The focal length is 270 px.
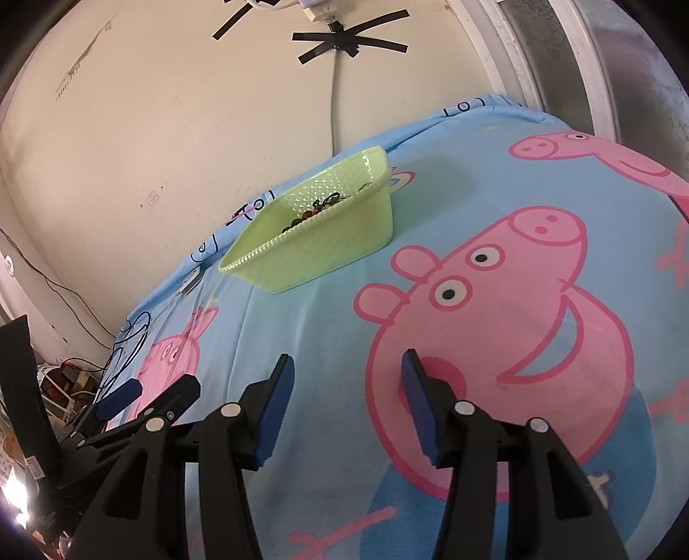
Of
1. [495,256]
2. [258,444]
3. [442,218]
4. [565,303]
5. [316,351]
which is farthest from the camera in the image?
[442,218]

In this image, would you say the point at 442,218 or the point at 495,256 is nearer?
the point at 495,256

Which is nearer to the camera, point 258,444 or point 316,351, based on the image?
point 258,444

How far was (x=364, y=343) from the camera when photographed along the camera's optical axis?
0.148 metres

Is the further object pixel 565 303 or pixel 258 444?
pixel 565 303

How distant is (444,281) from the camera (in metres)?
0.148

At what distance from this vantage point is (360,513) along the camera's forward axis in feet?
0.271

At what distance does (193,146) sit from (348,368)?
1.680 feet

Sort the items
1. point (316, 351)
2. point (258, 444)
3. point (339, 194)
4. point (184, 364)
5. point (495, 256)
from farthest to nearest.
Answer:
point (339, 194)
point (184, 364)
point (316, 351)
point (495, 256)
point (258, 444)

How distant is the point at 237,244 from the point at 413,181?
20.5cm

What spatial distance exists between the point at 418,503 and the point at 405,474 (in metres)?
0.015

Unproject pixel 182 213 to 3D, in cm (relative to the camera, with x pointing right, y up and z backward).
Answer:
(-35.1, 17.3, -47.1)

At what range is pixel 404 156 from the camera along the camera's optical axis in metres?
0.363

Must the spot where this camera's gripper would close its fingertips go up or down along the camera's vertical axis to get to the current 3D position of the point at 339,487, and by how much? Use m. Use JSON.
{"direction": "down", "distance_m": 0.050}

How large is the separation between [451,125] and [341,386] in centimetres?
42.6

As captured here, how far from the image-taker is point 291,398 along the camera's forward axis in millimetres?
146

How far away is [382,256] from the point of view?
0.197 m

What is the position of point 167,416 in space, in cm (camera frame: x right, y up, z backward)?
(-10.0, -6.8, -11.1)

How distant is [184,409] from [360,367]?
11.1cm

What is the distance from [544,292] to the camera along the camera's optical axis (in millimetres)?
106

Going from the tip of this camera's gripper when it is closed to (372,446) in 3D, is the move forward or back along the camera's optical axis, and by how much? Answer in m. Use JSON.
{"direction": "back", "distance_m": 0.025}

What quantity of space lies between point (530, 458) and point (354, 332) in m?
0.121

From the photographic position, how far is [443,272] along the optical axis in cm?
15.3

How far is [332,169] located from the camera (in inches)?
11.72

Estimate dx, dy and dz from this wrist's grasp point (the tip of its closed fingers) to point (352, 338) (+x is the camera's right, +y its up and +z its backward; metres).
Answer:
(0.003, 0.010, -0.027)

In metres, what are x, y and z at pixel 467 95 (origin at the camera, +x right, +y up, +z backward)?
(0.237, 0.390, -0.371)

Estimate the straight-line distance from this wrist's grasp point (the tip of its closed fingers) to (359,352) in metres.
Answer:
0.018
